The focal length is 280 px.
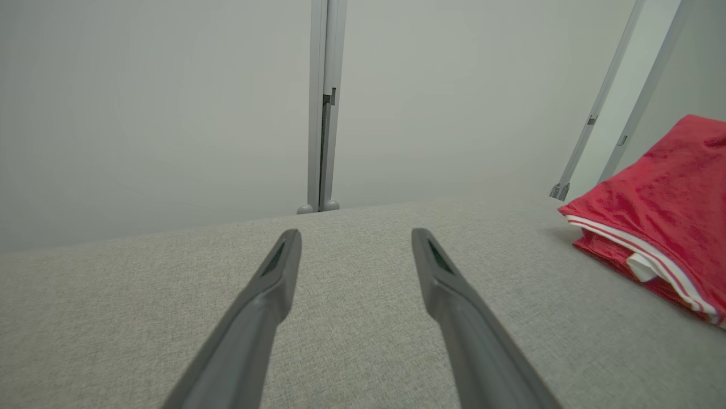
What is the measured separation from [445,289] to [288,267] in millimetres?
46

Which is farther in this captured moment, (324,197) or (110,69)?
(324,197)

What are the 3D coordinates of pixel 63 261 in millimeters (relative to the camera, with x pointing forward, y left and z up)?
(238, 268, -56)

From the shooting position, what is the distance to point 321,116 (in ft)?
1.96

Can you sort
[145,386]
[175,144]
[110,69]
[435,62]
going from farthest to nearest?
1. [435,62]
2. [175,144]
3. [110,69]
4. [145,386]

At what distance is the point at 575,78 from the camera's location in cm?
83.7

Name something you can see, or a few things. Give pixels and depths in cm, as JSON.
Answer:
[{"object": "garment", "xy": [663, 193], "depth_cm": 29.9}, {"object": "metal post", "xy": [323, 107], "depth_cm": 59.9}]

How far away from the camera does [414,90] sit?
66.3 centimetres

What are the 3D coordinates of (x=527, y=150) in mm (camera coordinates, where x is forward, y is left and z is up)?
(908, -545, 156)

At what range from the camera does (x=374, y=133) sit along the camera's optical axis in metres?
0.67

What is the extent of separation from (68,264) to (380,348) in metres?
0.28

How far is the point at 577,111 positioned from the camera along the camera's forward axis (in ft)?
2.99

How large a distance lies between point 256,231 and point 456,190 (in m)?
0.69

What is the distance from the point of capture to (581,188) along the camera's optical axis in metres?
1.04

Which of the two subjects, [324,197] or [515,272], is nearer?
[515,272]

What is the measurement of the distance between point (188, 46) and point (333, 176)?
377 mm

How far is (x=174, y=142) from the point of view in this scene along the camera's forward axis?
1.589ft

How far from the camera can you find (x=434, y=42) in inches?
24.67
